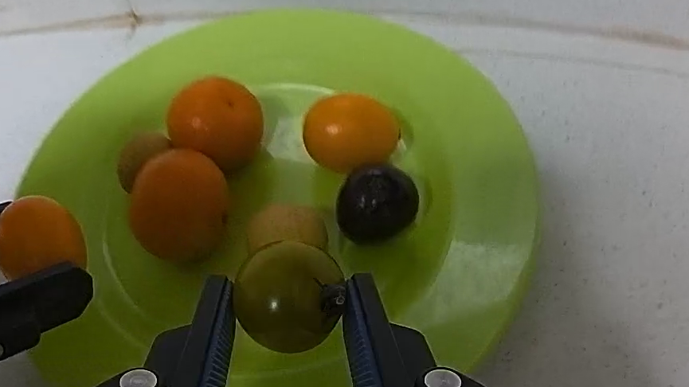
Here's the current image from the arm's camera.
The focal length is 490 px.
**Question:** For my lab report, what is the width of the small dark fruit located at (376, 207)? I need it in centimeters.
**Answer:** Approximately 2.9 cm

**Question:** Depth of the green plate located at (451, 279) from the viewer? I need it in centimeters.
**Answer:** Approximately 15.4 cm

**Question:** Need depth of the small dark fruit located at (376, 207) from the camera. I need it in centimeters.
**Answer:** Approximately 16.3 cm

